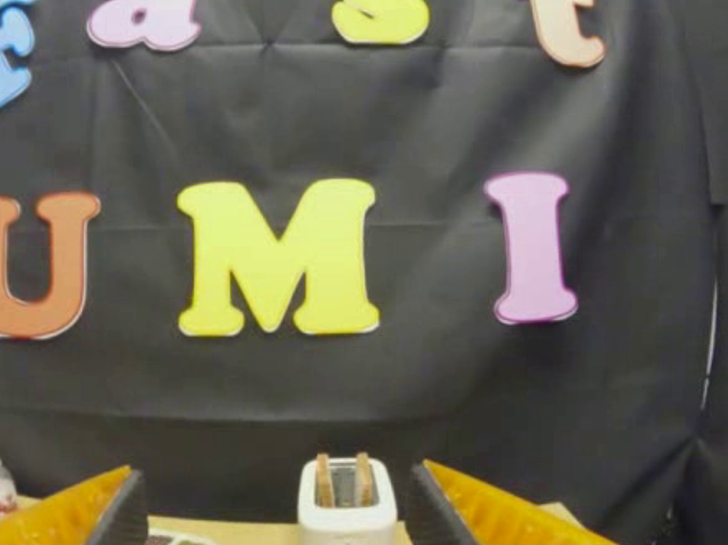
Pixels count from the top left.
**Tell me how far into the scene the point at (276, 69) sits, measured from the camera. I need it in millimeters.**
around 949 mm

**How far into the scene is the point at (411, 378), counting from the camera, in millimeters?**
around 937 mm

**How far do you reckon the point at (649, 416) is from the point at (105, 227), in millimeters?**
around 1187 mm

